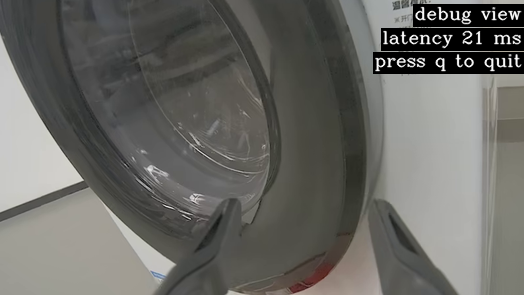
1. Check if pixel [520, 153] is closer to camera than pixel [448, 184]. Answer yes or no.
No.
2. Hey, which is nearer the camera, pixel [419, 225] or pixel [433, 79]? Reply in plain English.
Of pixel [419, 225] and pixel [433, 79], nearest the camera position is pixel [433, 79].
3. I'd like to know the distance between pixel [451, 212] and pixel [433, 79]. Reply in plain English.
A straight line from pixel [451, 212] to pixel [433, 79] would be 109 millimeters long.
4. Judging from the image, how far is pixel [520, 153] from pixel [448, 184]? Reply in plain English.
The distance of pixel [520, 153] from pixel [448, 184] is about 756 millimeters.
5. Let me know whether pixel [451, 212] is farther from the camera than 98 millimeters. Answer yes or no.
Yes.
